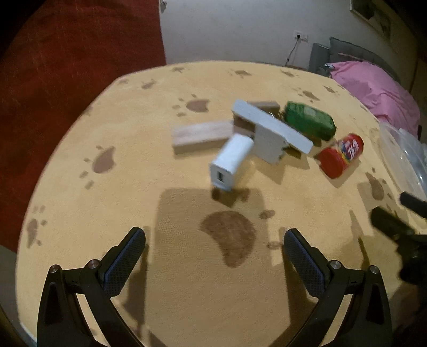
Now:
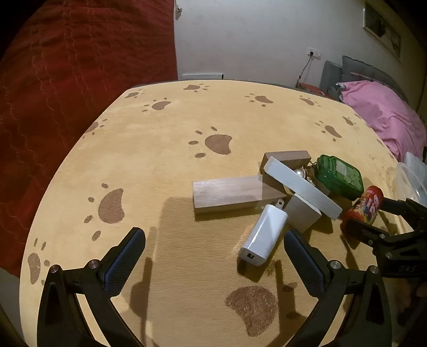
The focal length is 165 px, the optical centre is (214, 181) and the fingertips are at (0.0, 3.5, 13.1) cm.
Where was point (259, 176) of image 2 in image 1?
[230, 121]
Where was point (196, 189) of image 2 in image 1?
[174, 134]
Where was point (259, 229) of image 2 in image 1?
[226, 149]
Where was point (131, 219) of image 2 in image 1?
[120, 165]
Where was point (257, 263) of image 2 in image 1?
[230, 187]
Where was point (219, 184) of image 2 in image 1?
[194, 128]
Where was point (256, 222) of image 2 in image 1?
[224, 146]
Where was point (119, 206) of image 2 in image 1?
[110, 159]
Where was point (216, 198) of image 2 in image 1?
[191, 138]
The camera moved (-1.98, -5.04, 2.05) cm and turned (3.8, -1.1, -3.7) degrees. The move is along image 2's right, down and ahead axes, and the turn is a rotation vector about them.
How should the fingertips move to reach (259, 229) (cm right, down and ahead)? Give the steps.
Same point in image 1: (226, 149)
Lens distortion: small
Corrected for the turn = (226, 149) rotated by (-3.8, 1.1, 3.7) degrees = (231, 161)
Shift in y = 161 - 229 = -68 px
Pixels from centre = 161 - 181 = -20 px
Depth = (focal length * move down - pixels from centre * move ahead) / shift = (165 * (-5.04) - (-20) * 2.05) / (-68) = (-831.6 - (-41)) / (-68) = -790.6 / (-68) = 11.6 cm
Right of the camera: about 3.4 cm
Down from the camera: about 3.5 cm
From the fingertips = (right, down, depth) - fingertips = (3.4, 3.5, 11.6) - (0.0, 3.5, 13.1) = (3.4, 0.0, -1.5) cm
Would the fingertips close on that exact spot? maybe
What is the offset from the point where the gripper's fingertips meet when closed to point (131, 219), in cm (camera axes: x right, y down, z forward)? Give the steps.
Same point in image 1: (120, 165)
Lens distortion: too large to triangulate
Depth: about 14.6 cm
Right of the camera: about -8.2 cm
Down from the camera: about 3.8 cm
From the fingertips = (right, down, depth) - fingertips = (-8.2, 3.8, 14.6) - (0.0, 3.5, 13.1) = (-8.2, 0.3, 1.5) cm
Would the fingertips close on that exact spot? no
